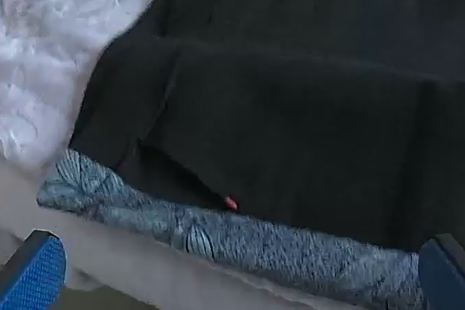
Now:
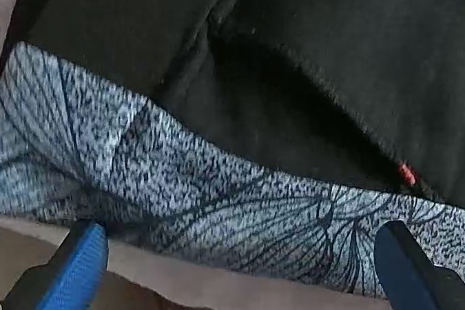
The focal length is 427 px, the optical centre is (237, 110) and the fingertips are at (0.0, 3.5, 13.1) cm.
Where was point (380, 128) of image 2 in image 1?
[212, 181]
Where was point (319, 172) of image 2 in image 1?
[181, 200]
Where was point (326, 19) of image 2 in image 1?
[184, 133]
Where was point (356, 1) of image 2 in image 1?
[201, 123]
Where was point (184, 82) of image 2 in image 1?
[126, 163]
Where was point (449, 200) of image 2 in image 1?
[262, 217]
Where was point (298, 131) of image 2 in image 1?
[176, 182]
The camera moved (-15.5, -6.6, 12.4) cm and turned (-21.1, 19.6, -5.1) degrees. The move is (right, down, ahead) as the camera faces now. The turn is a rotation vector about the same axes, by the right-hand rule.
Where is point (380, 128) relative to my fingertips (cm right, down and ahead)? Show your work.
Match in image 1: (212, 181)
Lens distortion: small
Corrected for the turn = (212, 181) rotated by (21.1, -19.6, 5.1) degrees = (54, 10)
Disparity in x = 54 − 380 = -326 px
Pixels from centre = 54 − 237 = -183 px
Depth = (focal length × move right − pixels from centre × move ahead) / disparity = (427 × (-15.5) − (-183) × 12.4) / (-326) = (-6618.5 − (-2269.2)) / (-326) = -4349.3 / (-326) = 13.3 cm
Right of the camera ≈ 4.7 cm
Down from the camera ≈ 0.6 cm
From the fingertips = (right, down, depth) − fingertips = (4.7, 0.6, 13.3) − (0.0, 3.5, 13.1) = (4.7, -2.9, 0.2) cm
Is that point where the fingertips would close? no
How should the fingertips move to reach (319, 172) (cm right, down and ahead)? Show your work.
Match in image 1: (181, 200)
Lens distortion: small
Corrected for the turn = (181, 200) rotated by (21.1, -19.6, 5.1) degrees = (17, 27)
Disparity in x = 17 − 319 = -302 px
Pixels from centre = 17 − 237 = -220 px
Depth = (focal length × move right − pixels from centre × move ahead) / disparity = (427 × (-15.5) − (-220) × 12.4) / (-302) = (-6618.5 − (-2728)) / (-302) = -3890.5 / (-302) = 12.9 cm
Right of the camera = (x − centre x) × depth / focal length = (319 − 237) × 12.9 / 427 = 2.5 cm
Down from the camera = (y − centre y) × depth / focal length = (172 − 110) × 12.9 / 427 = 1.9 cm
From the fingertips = (right, down, depth) − fingertips = (2.5, 1.9, 12.9) − (0.0, 3.5, 13.1) = (2.5, -1.6, -0.2) cm
Is that point where the fingertips would close? maybe
